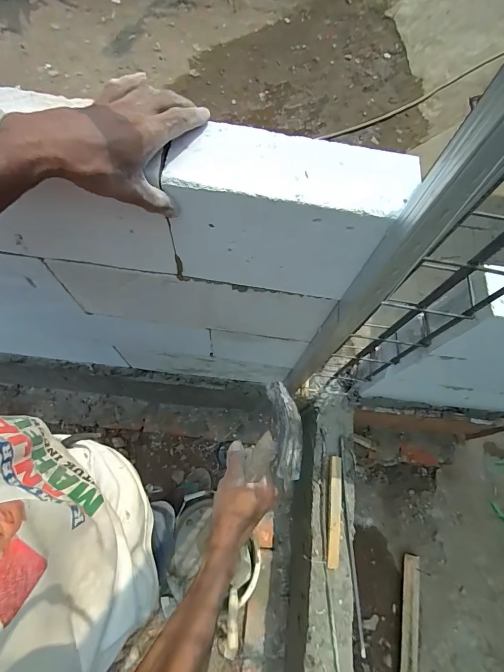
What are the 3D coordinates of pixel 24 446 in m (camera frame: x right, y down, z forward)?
(-0.251, 0.121, 0.392)

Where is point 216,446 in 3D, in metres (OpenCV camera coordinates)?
(-0.137, 0.430, 1.379)

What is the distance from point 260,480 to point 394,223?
370mm

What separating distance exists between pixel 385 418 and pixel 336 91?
83.98 inches

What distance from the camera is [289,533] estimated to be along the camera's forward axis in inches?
50.02

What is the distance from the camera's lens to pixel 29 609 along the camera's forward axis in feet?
0.751

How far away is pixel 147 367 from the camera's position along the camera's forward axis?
3.609 feet

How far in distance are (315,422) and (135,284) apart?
2.535ft

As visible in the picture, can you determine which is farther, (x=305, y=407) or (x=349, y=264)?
(x=305, y=407)

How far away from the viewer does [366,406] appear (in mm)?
1139

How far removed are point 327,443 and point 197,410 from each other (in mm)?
538

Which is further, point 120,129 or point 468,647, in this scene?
point 468,647

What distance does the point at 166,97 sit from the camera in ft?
1.176

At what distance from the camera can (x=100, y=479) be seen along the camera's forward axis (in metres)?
0.473

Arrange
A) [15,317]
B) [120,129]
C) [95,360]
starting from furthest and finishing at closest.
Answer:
[95,360] > [15,317] > [120,129]

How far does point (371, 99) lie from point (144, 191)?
8.657 ft

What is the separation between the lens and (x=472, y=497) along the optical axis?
1.520 metres

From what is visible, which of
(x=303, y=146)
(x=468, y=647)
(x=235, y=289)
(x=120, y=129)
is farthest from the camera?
(x=468, y=647)

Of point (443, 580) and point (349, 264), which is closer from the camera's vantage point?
point (349, 264)

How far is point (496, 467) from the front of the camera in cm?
155.1

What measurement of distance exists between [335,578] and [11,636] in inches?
40.09

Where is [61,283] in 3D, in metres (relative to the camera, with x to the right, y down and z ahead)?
(-0.335, -0.093, 0.622)

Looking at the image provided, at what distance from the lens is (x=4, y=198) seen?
12.71 inches
